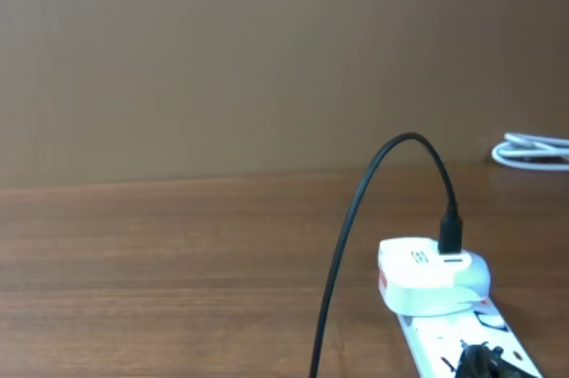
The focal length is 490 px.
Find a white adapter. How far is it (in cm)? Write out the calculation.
Position in the image: (436, 283)
Opposite edges: (405, 335), (487, 297)
Size in the image = sqrt((487 - 405)^2 + (335 - 297)^2) = 90 px
Real size ≈ 6.1 cm
Distance = focal length * real size / size in the image = 490 * 6.1 / 90 = 33.2 cm
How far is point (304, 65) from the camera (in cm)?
57.4
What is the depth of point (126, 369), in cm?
34.1
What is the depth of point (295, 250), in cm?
45.8
